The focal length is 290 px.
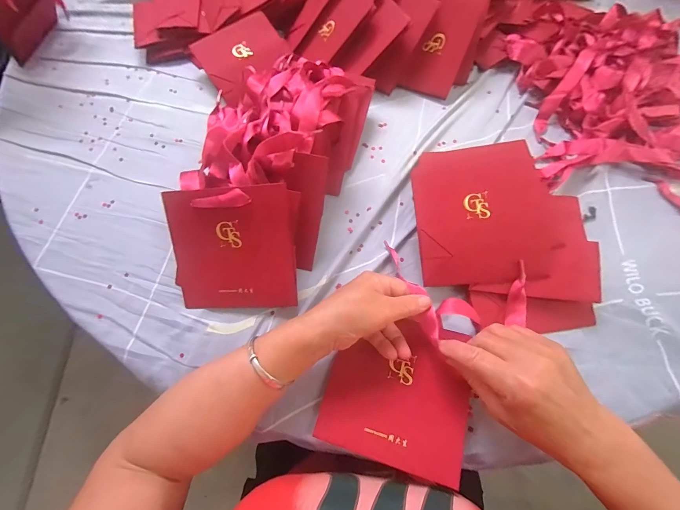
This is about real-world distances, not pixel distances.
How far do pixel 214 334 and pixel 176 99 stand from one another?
1.366 feet

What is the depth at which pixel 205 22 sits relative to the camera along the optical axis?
533mm

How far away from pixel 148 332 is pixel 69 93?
0.47m

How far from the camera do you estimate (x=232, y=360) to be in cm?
27.3

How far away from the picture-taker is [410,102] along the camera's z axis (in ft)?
1.58

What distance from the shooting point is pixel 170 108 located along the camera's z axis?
1.627ft

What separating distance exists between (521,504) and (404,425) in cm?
130.3

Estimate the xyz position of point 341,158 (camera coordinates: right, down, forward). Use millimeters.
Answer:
(2, -135, 409)

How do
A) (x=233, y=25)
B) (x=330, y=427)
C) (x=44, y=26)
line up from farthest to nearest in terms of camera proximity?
1. (x=44, y=26)
2. (x=233, y=25)
3. (x=330, y=427)

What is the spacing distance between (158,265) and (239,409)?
229mm

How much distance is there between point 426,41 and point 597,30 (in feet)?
1.12

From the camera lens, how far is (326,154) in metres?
0.40

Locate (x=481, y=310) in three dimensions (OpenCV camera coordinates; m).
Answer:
(0.163, 0.063, 0.334)

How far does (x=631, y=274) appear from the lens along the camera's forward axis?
36.2cm

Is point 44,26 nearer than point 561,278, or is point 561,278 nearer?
point 561,278

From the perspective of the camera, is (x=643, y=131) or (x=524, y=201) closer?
(x=524, y=201)

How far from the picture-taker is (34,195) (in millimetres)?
409

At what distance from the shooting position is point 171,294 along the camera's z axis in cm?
36.5

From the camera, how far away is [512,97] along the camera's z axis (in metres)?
0.48

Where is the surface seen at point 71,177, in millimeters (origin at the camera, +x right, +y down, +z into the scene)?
(-390, -113, 422)

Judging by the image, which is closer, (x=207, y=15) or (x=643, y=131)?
(x=643, y=131)

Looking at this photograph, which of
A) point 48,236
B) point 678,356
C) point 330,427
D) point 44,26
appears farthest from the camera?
point 44,26

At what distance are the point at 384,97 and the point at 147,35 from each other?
0.44 m
